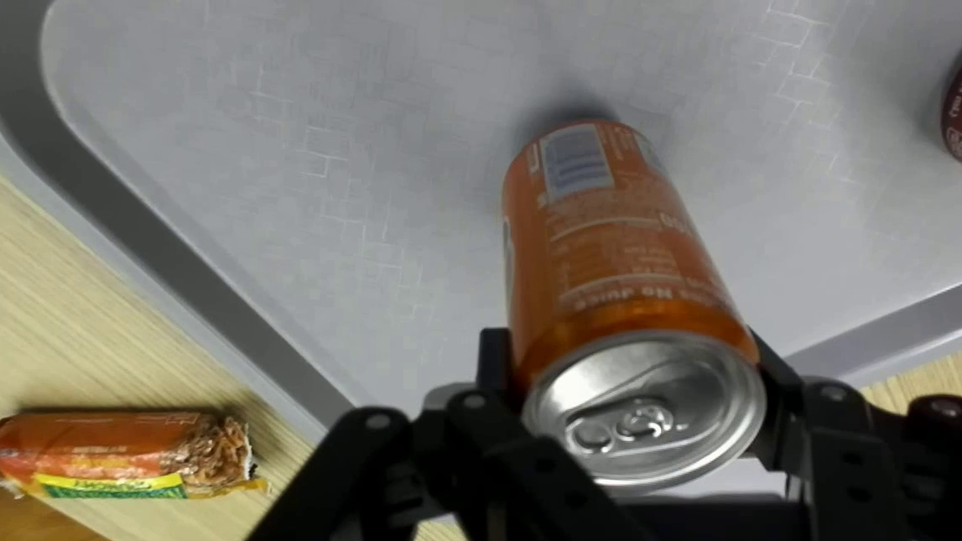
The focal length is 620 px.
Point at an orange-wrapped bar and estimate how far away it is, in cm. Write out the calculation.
Pixel: (120, 455)
Endpoints: (120, 408), (121, 498)
Size in the image = sqrt((121 - 120)^2 + (498 - 408)^2) = 90 px
Actual size: about 4.2 cm
Depth = focal length * actual size / size in the image = 620 * 4.2 / 90 = 28.9 cm
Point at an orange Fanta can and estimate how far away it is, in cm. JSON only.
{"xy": [615, 226], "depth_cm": 14.1}
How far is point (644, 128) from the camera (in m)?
0.218
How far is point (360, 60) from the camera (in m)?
0.204
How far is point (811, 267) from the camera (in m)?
0.253
